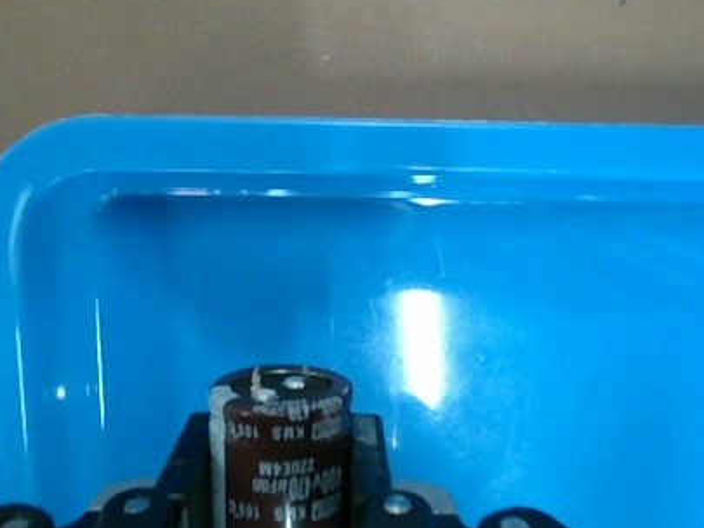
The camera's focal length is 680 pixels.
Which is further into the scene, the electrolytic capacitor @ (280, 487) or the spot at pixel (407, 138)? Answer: the spot at pixel (407, 138)
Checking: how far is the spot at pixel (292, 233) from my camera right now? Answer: ~20.6 cm
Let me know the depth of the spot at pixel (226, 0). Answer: ~19.1 cm
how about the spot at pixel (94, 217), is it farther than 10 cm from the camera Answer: yes
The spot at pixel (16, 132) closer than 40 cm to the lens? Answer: yes
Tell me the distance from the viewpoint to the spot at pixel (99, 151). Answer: ~16.5 cm
